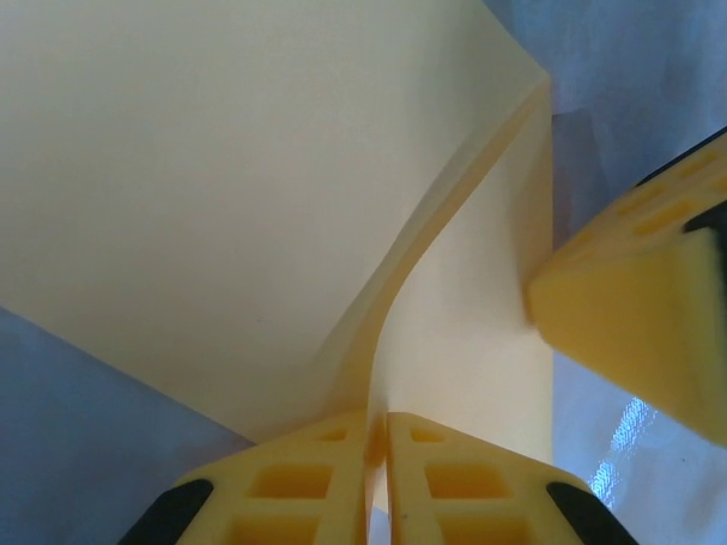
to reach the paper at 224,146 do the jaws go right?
nope
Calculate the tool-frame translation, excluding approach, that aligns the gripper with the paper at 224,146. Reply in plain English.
The in-plane displacement from the gripper axis to the paper at 224,146 amounts to 26 millimeters left and 55 millimeters up.
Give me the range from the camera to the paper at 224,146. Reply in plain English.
From the viewpoint of this photo, the paper at 224,146 is 78 millimeters away.
